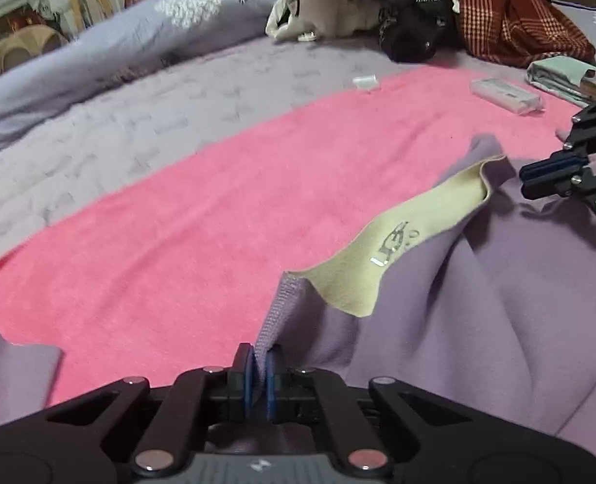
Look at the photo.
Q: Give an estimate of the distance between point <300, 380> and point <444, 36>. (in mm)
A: 726 mm.
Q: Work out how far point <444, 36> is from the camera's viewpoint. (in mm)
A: 591 mm.
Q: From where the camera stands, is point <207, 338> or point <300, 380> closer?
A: Point <300, 380>.
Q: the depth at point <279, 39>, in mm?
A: 863 mm.
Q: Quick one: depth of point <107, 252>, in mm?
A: 280 mm.
